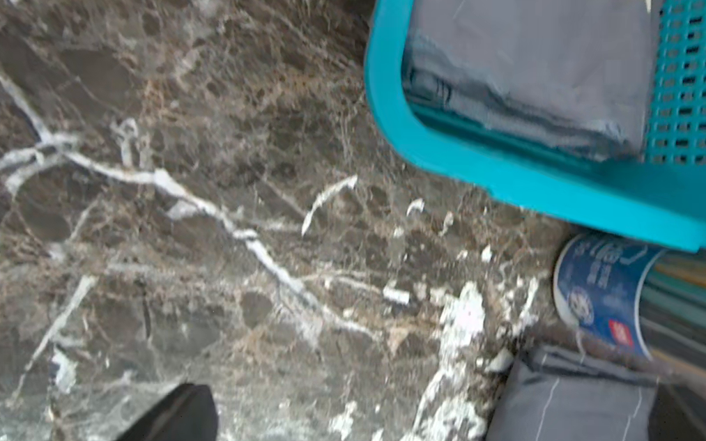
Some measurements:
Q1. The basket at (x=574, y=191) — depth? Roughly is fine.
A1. 20 centimeters

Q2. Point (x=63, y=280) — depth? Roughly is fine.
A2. 24 centimeters

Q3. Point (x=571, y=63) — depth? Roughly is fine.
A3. 26 centimeters

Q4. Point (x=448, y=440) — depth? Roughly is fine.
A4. 31 centimeters

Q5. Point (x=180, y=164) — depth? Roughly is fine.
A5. 25 centimeters

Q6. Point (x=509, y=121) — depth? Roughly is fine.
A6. 26 centimeters

